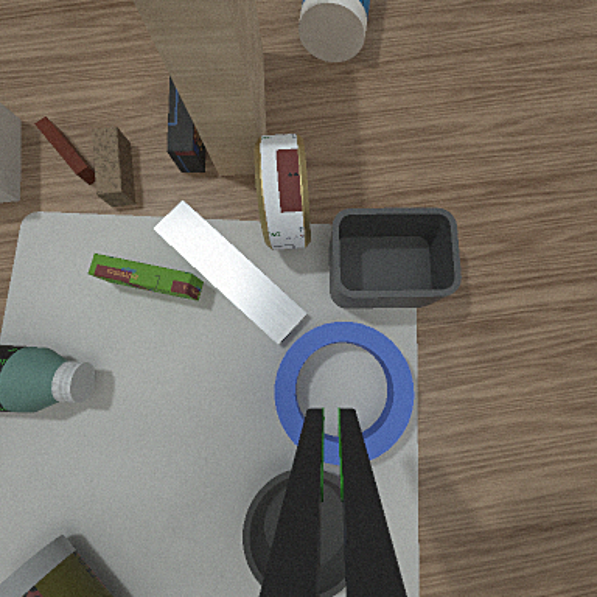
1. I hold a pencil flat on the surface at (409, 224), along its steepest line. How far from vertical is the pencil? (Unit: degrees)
Around 0 deg.
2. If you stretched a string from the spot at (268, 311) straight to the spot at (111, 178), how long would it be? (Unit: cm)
Around 17.1 centimeters.
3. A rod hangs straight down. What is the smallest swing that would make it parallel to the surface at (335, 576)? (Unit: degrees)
Around 24 deg.
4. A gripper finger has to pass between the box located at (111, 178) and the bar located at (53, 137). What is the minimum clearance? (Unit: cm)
Around 0.9 centimeters.
